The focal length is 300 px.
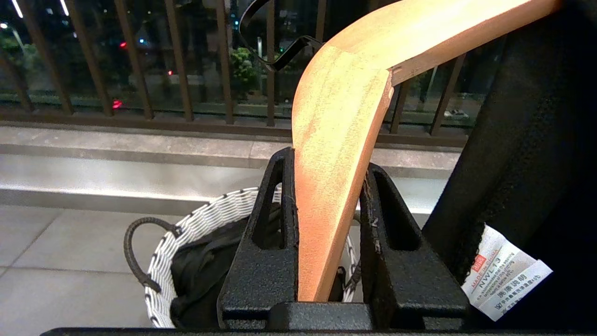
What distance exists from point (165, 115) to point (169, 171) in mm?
179

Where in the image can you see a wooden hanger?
[345,135]

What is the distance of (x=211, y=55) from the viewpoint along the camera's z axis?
2.776 ft

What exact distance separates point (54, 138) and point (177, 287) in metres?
0.731

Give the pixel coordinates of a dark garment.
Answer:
[523, 153]

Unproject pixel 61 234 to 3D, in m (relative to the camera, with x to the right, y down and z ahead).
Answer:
(-0.738, 0.200, 0.929)

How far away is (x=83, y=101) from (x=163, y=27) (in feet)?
1.288

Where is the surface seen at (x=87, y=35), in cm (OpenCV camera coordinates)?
(-57.9, -36.9, 82.0)

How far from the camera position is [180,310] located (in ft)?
1.683

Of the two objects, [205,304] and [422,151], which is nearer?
[205,304]

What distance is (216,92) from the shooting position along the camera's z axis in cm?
91.4

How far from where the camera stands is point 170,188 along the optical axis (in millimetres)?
1028

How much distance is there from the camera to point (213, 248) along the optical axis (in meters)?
0.567

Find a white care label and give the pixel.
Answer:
(506,273)

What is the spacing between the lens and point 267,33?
2.617 feet

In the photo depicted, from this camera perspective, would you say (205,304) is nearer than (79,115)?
Yes

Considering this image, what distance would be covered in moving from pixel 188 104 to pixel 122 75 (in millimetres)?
214

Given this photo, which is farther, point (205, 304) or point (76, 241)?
point (76, 241)

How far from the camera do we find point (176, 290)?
571 millimetres

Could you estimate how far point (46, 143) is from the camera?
93.5cm
